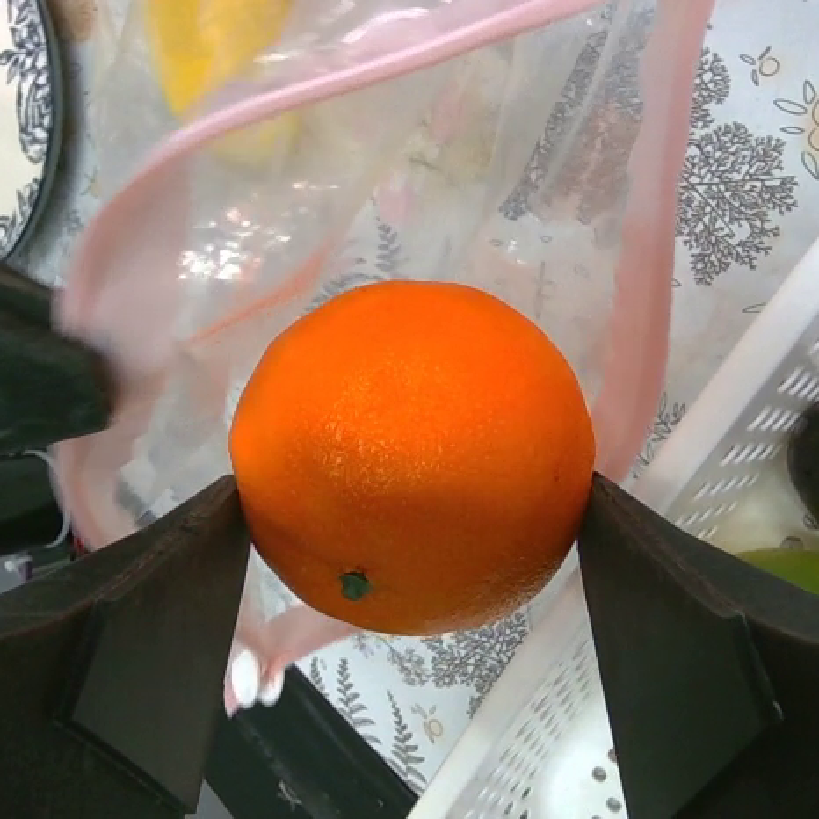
**Question:** What width must the gripper clear to close on the orange at (412, 433) in centimetres? No need to be exact. Just the number.
**Answer:** 7

**Question:** How far back from the lens is the orange at (412, 433) in centimetres? No need to be exact. Just the number.
**Answer:** 12

